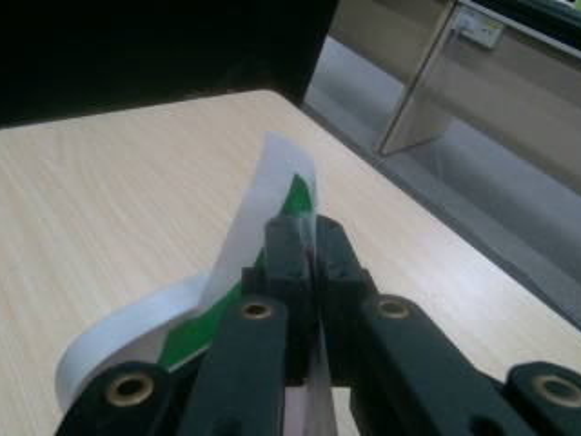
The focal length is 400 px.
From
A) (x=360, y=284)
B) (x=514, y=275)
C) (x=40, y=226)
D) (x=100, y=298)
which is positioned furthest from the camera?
(x=514, y=275)

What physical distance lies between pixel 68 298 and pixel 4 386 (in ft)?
0.236

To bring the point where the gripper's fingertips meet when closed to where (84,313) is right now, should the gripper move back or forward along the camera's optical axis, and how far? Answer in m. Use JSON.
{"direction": "forward", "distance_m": 0.179}

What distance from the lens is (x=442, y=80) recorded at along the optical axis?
1.620 m

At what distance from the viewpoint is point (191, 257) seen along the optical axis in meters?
0.359

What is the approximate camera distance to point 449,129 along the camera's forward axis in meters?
2.332

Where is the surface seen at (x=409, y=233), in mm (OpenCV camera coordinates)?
(140, 18, 480)

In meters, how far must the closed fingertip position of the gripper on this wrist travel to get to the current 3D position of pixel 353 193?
0.401

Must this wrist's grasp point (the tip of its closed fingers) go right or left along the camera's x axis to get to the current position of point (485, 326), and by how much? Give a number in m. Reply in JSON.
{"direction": "right", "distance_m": 0.193}

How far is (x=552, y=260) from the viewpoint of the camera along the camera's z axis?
1.730m

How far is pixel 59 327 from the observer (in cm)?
27.8

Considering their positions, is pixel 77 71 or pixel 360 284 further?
pixel 77 71

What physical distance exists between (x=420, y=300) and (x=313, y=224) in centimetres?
33.2

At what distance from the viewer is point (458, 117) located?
5.372ft

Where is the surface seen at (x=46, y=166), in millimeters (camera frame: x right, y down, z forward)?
(-250, -53, 386)

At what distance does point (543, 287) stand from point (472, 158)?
0.838 meters

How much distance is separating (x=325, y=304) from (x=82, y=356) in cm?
7.2

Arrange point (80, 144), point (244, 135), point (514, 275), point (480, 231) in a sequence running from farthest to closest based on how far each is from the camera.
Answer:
point (480, 231)
point (514, 275)
point (244, 135)
point (80, 144)

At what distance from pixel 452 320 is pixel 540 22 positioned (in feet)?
4.193

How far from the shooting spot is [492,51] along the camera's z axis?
1449 millimetres

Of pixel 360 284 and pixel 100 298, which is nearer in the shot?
pixel 360 284

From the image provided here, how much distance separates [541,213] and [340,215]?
190.8 cm

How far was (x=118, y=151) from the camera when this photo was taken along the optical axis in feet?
1.417

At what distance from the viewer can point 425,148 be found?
2.125 m

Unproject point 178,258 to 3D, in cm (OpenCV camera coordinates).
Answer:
(-10.2, 3.7, 35.4)

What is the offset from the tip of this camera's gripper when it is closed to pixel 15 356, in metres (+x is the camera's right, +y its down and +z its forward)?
(-0.189, 0.089, 0.143)
